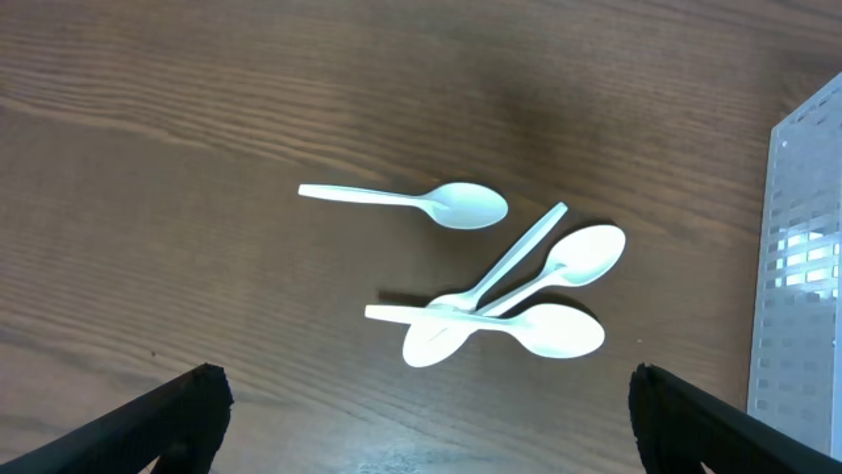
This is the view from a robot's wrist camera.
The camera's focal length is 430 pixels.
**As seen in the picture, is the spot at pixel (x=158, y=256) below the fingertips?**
no

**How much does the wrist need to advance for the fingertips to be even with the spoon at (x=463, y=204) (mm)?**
238

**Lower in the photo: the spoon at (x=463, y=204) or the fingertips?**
the fingertips

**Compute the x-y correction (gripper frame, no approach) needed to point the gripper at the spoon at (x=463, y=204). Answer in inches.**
1.2 to the right; 2.0 down

